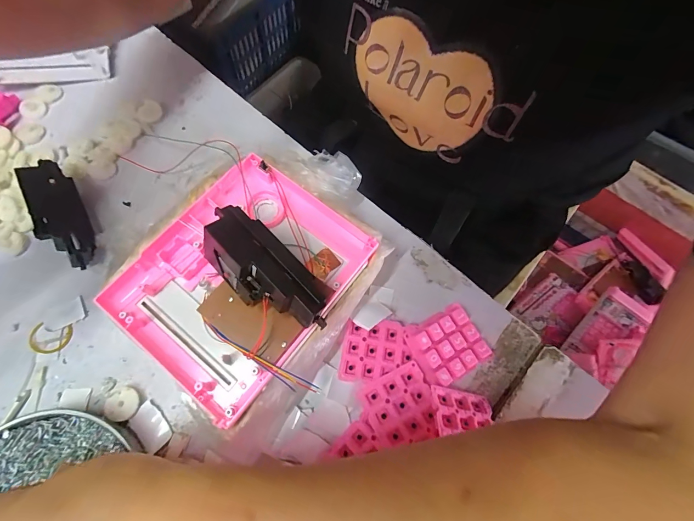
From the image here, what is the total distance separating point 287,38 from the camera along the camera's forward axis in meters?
0.962

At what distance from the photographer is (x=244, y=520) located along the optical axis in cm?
13.1

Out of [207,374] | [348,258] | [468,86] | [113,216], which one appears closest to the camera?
[468,86]

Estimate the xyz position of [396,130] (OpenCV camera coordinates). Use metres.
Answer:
(0.039, -0.103, 0.265)

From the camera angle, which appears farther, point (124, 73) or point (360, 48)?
point (124, 73)

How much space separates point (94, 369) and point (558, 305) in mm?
774

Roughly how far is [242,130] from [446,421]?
0.319 m

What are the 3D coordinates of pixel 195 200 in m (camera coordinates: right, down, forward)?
(-0.120, -0.047, 0.257)

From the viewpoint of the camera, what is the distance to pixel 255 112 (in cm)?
34.4

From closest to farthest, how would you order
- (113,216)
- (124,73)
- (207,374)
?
(207,374), (113,216), (124,73)

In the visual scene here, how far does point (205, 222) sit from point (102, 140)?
0.162m

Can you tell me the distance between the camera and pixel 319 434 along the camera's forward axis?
24.3cm

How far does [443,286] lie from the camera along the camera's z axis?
292mm

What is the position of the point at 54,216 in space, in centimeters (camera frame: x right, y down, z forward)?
(-24.4, -3.7, 26.6)

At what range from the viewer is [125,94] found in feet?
1.115

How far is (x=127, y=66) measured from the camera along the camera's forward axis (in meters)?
0.356

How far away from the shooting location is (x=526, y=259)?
0.396 m

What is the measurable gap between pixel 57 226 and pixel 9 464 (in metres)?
0.172

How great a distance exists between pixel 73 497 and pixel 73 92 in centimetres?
38.6

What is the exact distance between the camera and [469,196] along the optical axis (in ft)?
1.094

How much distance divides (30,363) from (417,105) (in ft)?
1.144

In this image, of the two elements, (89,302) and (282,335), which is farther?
(89,302)

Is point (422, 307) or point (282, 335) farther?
point (422, 307)
